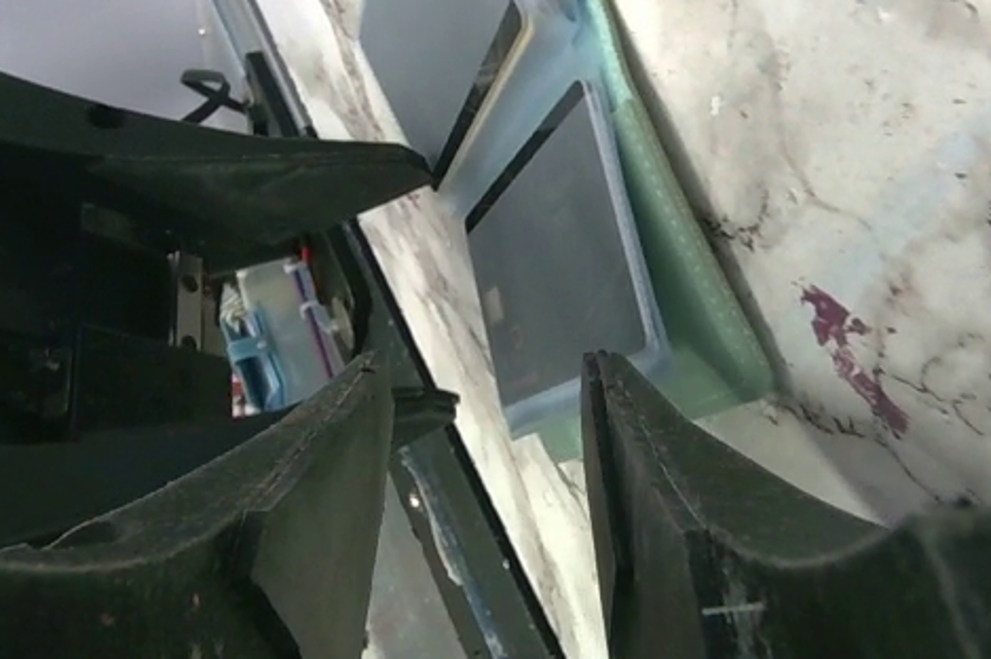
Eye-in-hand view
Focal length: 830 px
What is the depth value of the green cover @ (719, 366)? ~0.149 m
How far is the green cover displaced sideways from the gripper fingers? right by 0.041 m
